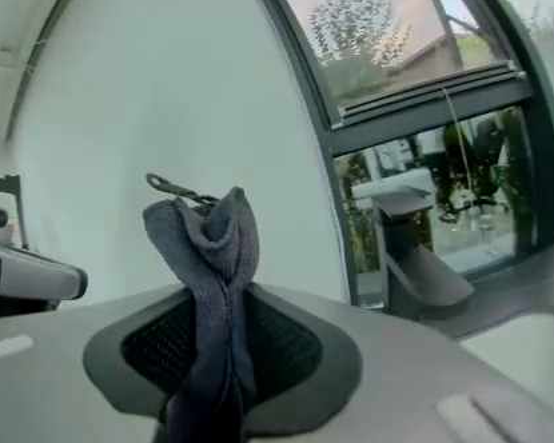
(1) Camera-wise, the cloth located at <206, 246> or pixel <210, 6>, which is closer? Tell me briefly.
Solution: The cloth located at <206, 246> is the nearer one.
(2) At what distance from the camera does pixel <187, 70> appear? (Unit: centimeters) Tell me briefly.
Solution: Pixel <187, 70> sits about 33.5 centimeters away.
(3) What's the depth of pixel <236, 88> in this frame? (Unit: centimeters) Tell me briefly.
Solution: That's 32.2 centimeters.
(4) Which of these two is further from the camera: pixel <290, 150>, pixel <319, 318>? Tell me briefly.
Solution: It would be pixel <290, 150>.
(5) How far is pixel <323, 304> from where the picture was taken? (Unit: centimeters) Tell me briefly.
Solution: 8.5 centimeters or so.
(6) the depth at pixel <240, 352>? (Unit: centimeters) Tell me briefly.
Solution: It's about 10.3 centimeters away.
